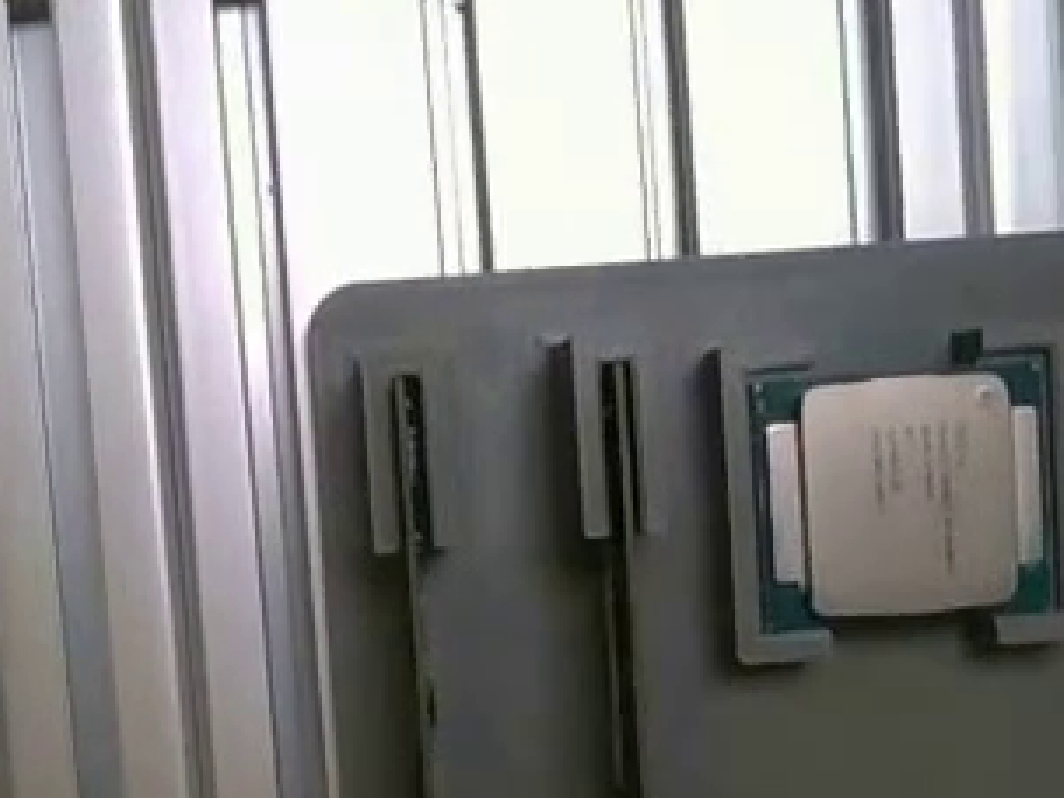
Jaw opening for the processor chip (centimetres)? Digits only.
3.8
